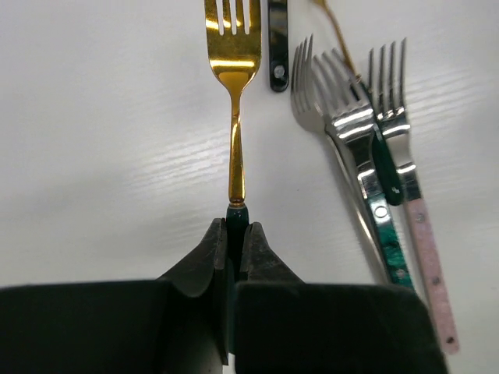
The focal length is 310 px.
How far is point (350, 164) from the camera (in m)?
0.20
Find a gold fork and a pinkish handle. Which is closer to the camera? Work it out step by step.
Gold fork: pixel (235, 54), depth ≈ 13.2 cm
Pinkish handle: pixel (418, 217), depth ≈ 20.4 cm
Depths: 13.2 < 20.4
Closer to the camera: gold fork
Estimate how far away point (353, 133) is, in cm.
19.4
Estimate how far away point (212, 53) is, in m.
0.13
